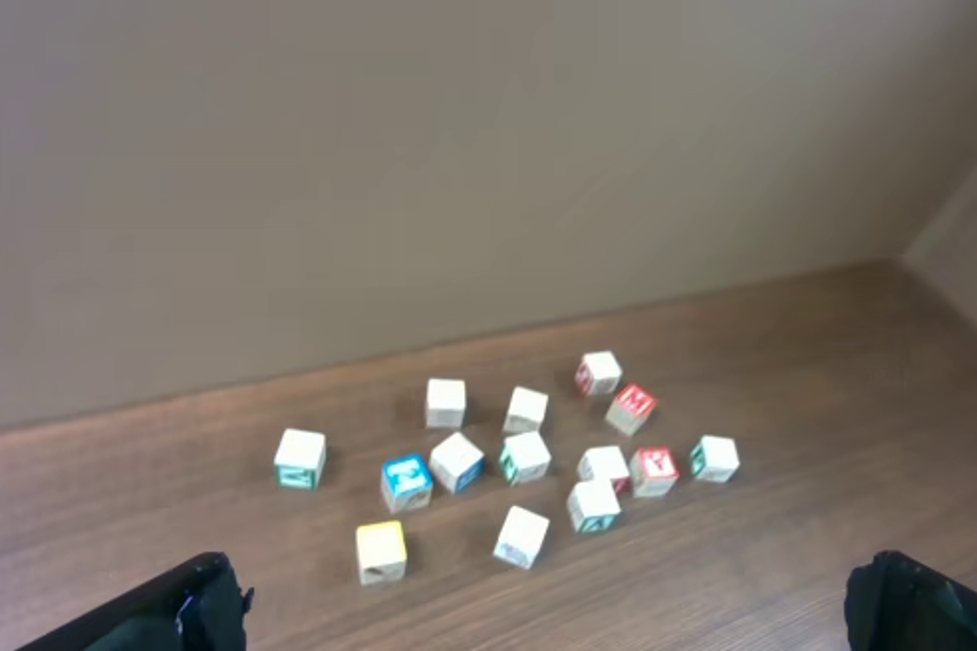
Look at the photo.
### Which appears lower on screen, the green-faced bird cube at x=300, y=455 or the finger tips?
the finger tips

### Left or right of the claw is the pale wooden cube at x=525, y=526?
left

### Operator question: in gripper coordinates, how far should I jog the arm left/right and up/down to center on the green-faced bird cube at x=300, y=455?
0.188 m left / 0.200 m down

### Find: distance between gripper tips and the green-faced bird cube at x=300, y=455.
0.423 m

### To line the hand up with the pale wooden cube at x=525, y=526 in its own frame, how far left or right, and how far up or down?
0.023 m left / 0.250 m down

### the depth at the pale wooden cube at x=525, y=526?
0.477 m

